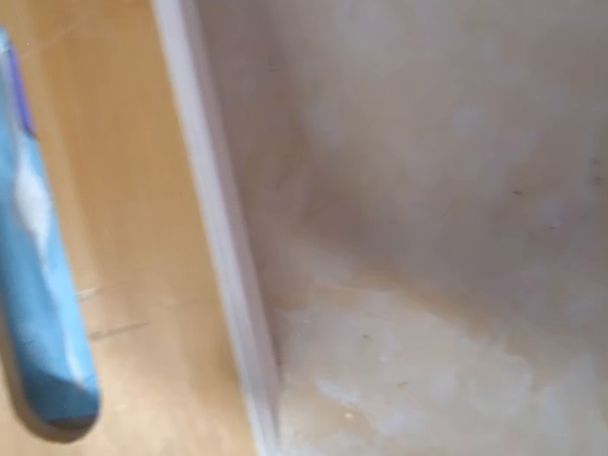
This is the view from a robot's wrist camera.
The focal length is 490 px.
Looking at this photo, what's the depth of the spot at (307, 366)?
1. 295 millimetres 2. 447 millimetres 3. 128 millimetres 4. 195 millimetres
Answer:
4.
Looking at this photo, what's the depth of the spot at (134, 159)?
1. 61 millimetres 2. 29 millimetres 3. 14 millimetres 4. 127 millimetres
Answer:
4.
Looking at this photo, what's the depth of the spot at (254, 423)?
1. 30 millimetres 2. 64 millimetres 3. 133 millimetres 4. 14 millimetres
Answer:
3.
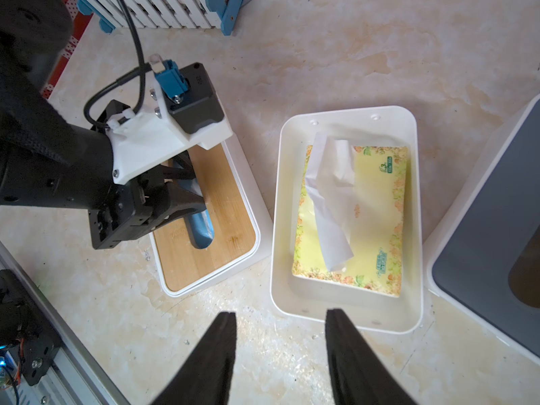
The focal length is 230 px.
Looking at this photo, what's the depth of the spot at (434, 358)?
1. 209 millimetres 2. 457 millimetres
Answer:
1.
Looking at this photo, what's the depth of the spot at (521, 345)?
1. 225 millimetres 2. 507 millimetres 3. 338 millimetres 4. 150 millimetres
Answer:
4.
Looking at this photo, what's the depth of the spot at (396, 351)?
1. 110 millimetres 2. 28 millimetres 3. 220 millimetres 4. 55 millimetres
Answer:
3.
